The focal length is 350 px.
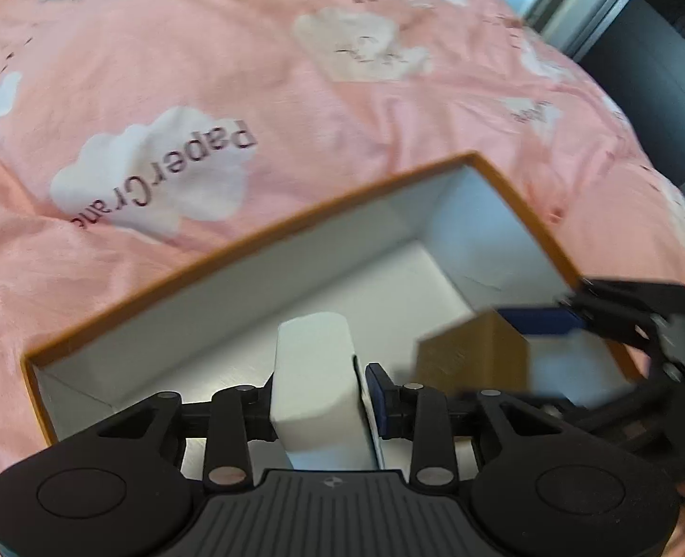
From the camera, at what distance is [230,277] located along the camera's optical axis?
159 mm

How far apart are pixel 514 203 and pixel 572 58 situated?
201.2 centimetres

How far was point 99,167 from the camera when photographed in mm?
205

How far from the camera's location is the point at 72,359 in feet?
0.370

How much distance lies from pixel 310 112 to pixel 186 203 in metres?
0.126

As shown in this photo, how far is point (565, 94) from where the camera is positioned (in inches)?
18.54

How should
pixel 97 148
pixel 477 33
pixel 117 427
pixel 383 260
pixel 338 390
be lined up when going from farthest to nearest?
pixel 477 33 > pixel 383 260 > pixel 97 148 > pixel 338 390 > pixel 117 427

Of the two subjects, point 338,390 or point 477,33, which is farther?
point 477,33

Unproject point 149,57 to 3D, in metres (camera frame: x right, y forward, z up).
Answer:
(-0.155, 0.215, 0.182)

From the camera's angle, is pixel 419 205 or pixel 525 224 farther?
pixel 419 205

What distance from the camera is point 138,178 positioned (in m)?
0.217

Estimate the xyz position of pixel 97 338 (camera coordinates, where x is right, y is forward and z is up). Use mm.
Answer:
(-99, 118, -24)

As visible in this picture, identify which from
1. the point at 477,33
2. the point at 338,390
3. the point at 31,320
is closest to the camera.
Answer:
the point at 338,390

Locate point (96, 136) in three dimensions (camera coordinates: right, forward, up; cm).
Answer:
(-18.3, 20.2, 10.8)

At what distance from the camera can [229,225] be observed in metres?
0.251

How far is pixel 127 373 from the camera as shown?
16.2 centimetres

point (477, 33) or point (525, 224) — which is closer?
point (525, 224)

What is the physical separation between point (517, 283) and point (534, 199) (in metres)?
0.130

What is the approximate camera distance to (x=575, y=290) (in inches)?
8.06

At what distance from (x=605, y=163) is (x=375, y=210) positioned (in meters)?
0.403

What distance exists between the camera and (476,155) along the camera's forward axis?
0.226 meters

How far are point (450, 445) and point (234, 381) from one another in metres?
0.184

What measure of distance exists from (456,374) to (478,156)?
5.88 inches
